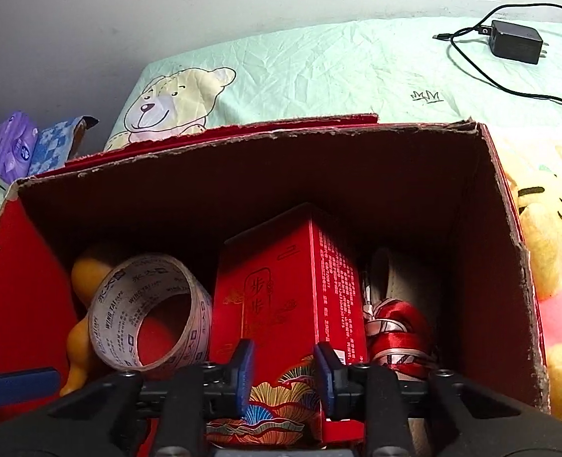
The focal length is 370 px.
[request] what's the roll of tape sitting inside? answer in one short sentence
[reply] it's inside an open red cardboard box.
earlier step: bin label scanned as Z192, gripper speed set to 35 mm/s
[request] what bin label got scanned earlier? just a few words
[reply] bin label Z192
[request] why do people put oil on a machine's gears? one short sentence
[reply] oil cuts down friction so the gears wear less and run smoothly.
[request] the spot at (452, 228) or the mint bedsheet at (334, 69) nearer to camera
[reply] spot at (452, 228)
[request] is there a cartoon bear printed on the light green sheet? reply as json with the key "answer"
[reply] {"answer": "yes"}
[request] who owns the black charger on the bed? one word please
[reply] unknown
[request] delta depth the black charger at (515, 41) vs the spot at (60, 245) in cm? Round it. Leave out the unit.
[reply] 9
